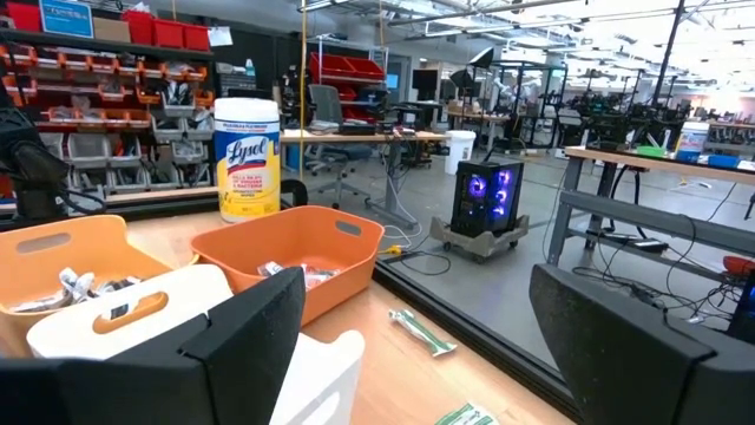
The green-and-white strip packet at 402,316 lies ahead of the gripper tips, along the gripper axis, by 26.8 centimetres.
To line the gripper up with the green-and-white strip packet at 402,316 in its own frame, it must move 20.5 centimetres down.
